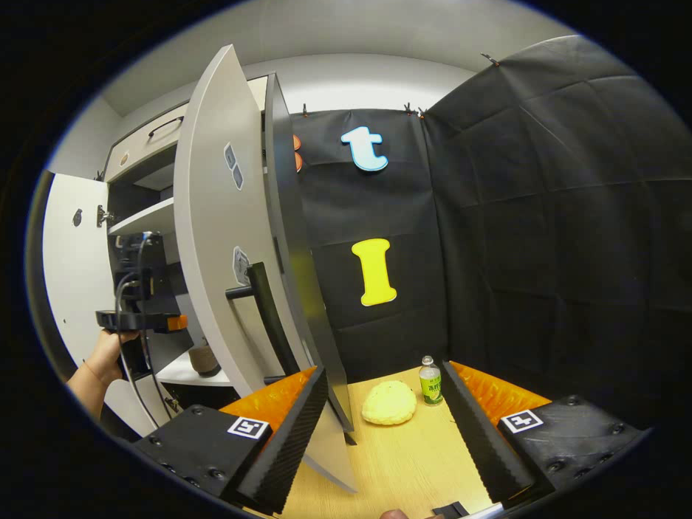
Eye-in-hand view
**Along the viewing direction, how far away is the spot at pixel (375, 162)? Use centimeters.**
103.8 centimeters

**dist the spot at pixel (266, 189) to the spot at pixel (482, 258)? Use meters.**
0.846 meters

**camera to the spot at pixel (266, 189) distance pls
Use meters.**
0.374 meters

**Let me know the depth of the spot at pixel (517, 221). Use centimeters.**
64.8 centimeters

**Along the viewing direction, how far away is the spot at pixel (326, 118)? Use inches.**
40.0 inches

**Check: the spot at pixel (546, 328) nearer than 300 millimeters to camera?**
no

